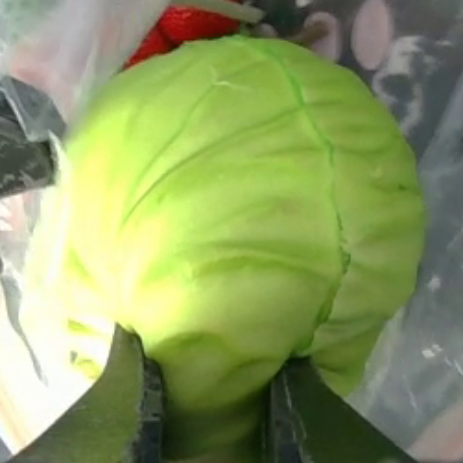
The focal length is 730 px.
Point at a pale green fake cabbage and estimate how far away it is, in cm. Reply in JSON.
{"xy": [235, 218], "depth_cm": 11.4}
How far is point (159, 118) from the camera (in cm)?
12.6
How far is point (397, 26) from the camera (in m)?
0.29
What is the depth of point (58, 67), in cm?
13.8
